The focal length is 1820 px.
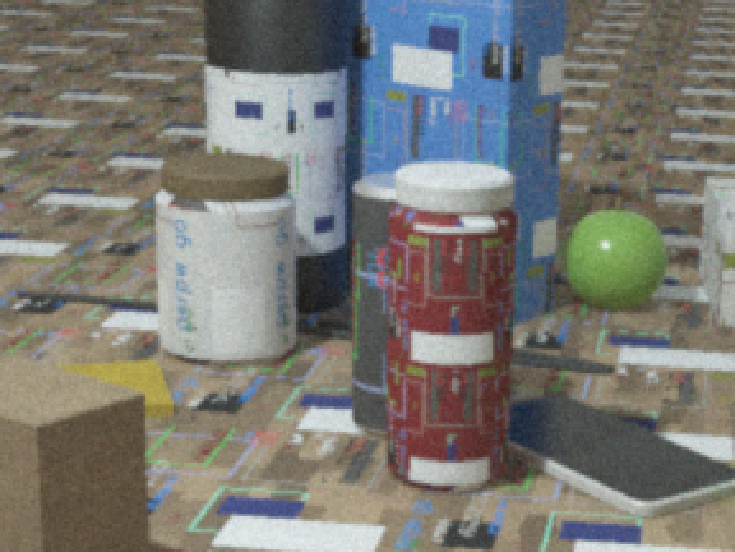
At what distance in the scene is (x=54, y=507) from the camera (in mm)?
734

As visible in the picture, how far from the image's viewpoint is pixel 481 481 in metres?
0.89

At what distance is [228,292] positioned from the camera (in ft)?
3.52

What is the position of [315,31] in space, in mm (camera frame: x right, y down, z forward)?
(-31, -150, 1158)

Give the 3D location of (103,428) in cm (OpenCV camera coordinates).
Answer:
(-10.4, 6.1, 74.6)

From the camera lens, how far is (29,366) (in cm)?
79.2

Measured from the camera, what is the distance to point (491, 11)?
1133 millimetres

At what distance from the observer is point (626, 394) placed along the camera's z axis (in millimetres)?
1047

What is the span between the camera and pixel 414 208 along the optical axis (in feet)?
2.84

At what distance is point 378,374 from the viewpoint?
0.96 meters

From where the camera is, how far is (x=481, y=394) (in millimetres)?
881

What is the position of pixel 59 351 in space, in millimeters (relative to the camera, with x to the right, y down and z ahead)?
(-179, 45, 1116)
